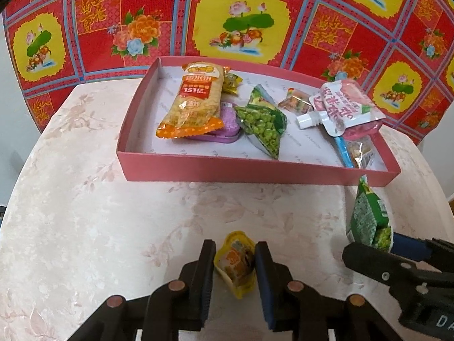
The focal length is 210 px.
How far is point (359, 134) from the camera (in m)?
0.188
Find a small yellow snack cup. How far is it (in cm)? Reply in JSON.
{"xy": [236, 266], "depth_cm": 10.4}
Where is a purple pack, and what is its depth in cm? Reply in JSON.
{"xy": [228, 125], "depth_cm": 17.0}
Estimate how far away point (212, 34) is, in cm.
19.3
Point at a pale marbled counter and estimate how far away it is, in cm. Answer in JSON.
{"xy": [74, 216], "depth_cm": 11.9}
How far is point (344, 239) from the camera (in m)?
0.154
